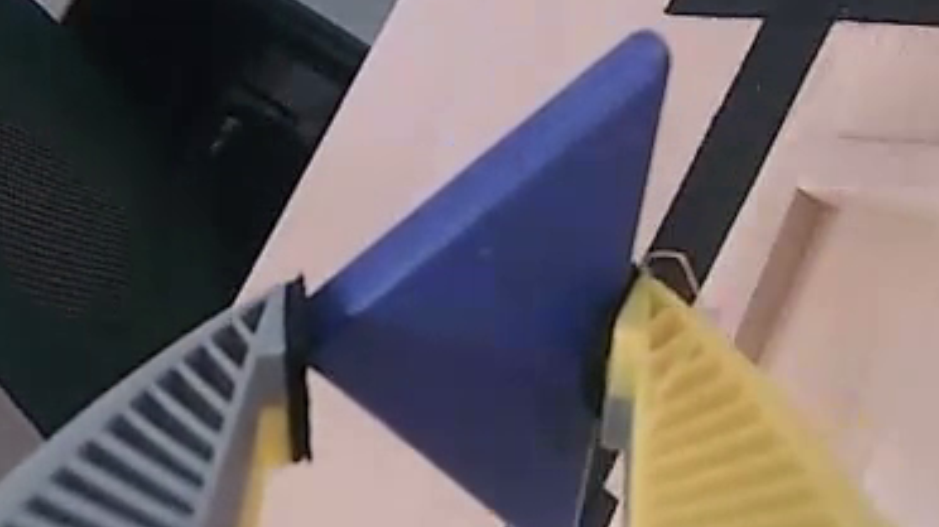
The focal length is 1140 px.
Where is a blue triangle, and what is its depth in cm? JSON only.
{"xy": [468, 329], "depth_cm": 12.3}
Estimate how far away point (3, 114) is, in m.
0.535
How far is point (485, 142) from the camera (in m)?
0.314
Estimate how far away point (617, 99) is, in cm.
11.3
